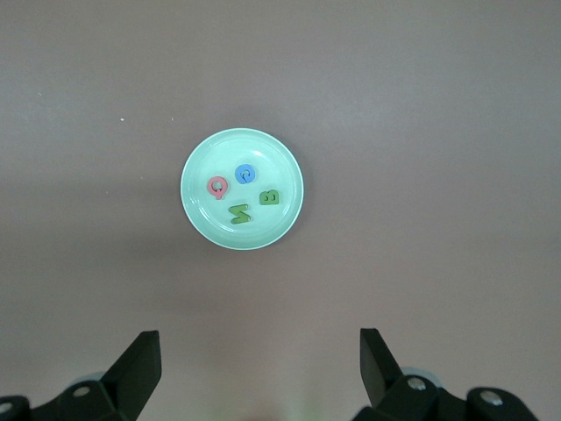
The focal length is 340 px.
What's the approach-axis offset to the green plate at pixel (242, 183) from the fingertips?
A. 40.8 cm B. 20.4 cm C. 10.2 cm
A
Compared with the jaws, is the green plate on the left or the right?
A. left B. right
A
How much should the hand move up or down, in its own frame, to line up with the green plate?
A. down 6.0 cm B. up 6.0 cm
B
